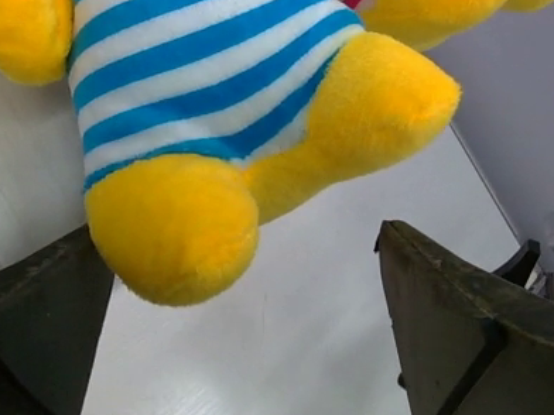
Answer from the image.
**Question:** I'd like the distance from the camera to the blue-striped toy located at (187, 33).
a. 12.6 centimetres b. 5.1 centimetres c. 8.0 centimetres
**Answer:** a

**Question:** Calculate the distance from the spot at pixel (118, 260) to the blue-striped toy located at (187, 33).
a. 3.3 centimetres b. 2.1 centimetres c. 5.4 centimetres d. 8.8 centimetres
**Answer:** c

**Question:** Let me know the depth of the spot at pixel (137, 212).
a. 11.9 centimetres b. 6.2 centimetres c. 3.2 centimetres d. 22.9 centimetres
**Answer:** a

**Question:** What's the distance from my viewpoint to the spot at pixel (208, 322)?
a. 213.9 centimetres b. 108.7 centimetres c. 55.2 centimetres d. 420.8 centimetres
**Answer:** c

